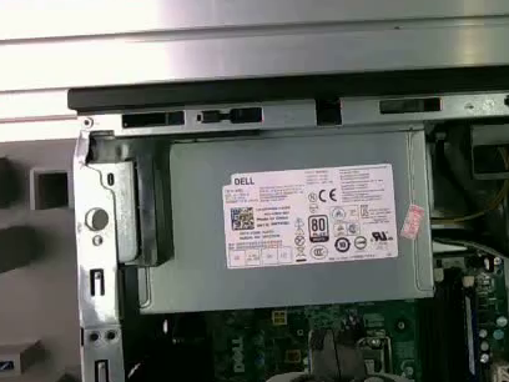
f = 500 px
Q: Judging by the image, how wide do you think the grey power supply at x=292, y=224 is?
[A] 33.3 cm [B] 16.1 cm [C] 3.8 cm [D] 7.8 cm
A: D
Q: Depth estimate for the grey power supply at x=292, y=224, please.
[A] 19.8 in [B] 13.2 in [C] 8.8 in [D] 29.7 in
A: C
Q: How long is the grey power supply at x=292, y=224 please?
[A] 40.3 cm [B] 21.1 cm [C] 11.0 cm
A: C
